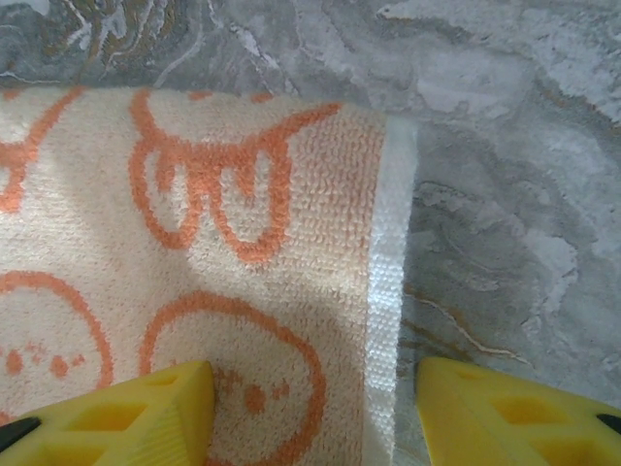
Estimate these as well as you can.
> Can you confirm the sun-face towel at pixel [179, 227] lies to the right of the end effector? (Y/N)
N.
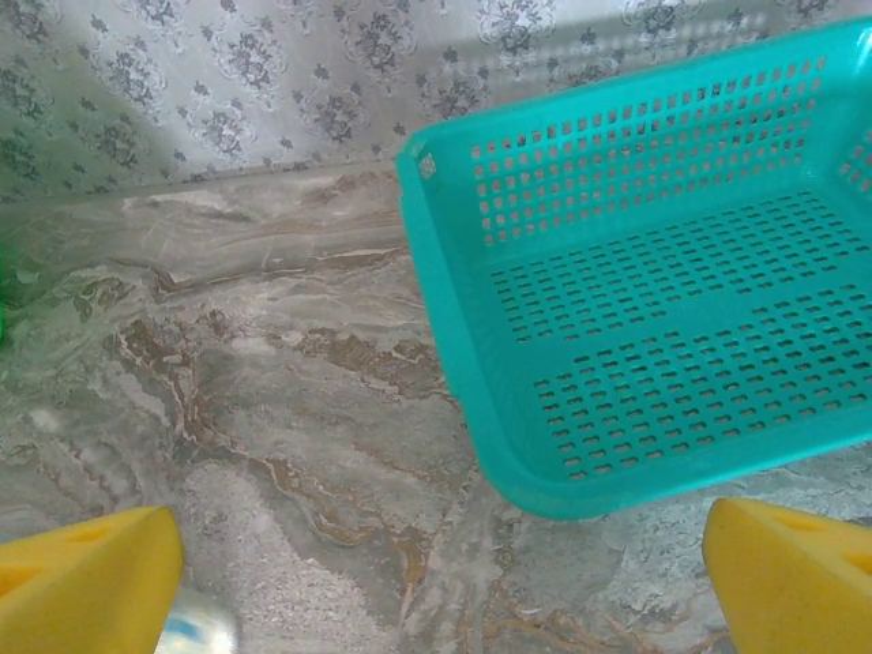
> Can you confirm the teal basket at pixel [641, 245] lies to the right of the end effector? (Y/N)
Y.
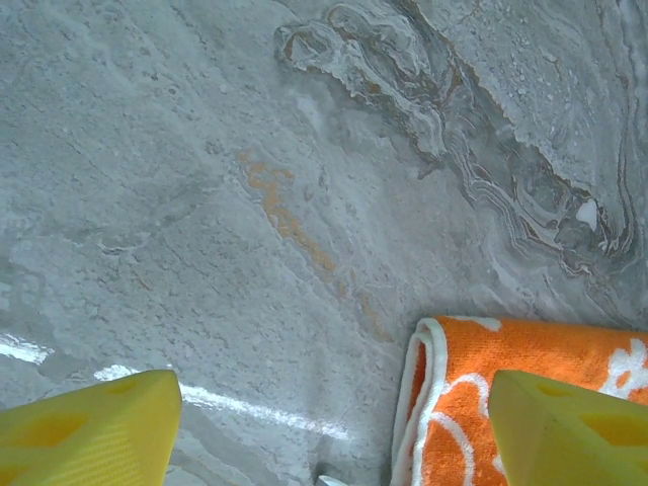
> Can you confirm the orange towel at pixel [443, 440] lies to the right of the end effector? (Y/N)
Y.
